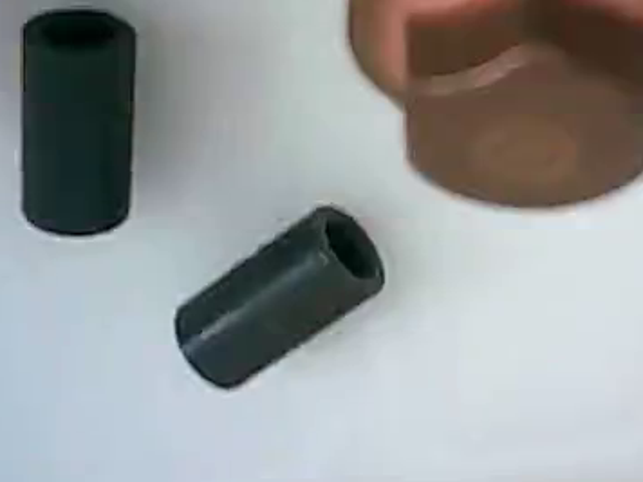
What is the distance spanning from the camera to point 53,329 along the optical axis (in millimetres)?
259

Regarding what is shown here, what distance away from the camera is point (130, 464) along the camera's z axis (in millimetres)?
250

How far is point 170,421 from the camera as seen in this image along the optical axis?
10.06 inches

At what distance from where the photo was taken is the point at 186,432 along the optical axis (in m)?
0.255

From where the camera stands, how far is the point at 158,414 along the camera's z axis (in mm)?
256

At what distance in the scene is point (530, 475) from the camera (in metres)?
0.268

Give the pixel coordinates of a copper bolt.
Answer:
(533, 64)

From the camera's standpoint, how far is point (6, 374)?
25.2cm

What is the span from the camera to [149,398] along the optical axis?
257 mm
